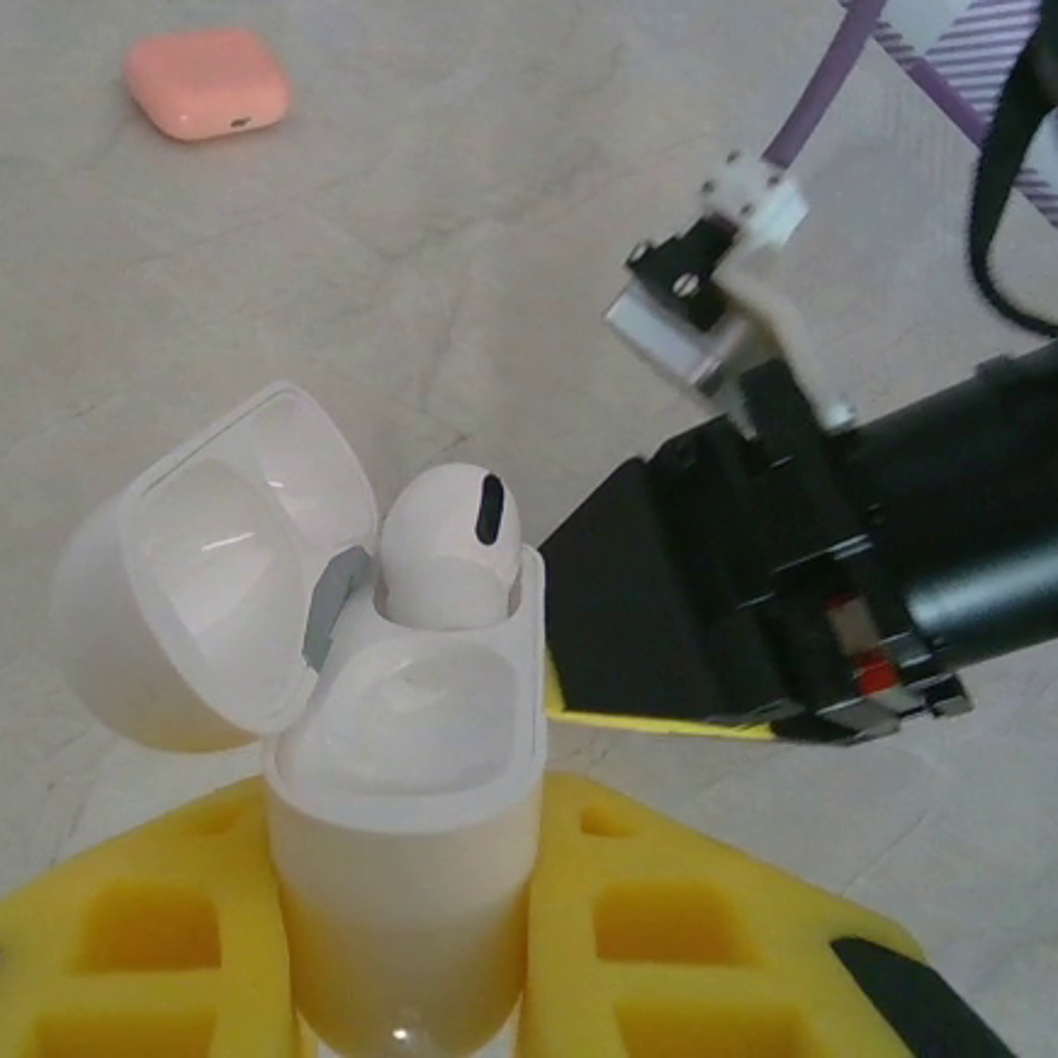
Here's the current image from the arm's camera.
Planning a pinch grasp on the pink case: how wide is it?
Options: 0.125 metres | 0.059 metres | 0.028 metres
0.059 metres
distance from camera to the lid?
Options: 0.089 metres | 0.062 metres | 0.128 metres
0.062 metres
